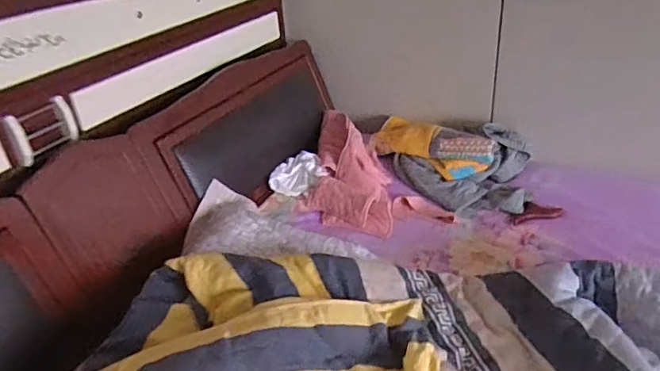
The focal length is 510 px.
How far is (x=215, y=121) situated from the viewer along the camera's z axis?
127.8 centimetres

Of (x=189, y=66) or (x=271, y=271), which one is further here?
(x=189, y=66)

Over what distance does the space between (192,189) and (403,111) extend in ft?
2.48

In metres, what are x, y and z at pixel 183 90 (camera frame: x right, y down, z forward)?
(-0.349, -0.226, 1.226)

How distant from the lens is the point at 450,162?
140.9cm

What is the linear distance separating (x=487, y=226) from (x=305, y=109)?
650mm

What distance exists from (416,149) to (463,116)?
7.77 inches

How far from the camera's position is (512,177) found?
4.689 feet

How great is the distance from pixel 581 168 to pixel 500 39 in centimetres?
42.1

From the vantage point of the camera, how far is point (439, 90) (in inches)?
61.95

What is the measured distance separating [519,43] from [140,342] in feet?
3.90

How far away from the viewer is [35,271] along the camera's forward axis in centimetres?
93.5

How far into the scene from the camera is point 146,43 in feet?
3.90

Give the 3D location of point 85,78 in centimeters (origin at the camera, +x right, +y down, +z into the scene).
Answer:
(-50.6, -22.0, 106.2)

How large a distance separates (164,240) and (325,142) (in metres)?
0.58

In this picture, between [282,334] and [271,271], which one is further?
[271,271]

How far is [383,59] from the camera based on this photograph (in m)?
1.64

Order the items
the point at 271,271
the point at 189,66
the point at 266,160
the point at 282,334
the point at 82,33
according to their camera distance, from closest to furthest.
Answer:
the point at 282,334, the point at 271,271, the point at 82,33, the point at 189,66, the point at 266,160

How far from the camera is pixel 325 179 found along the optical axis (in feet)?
4.58

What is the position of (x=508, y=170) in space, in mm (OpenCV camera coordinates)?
(498, -41, 1430)

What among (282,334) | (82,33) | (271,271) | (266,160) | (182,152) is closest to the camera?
(282,334)

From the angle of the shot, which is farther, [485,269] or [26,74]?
[485,269]

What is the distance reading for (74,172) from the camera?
1026mm
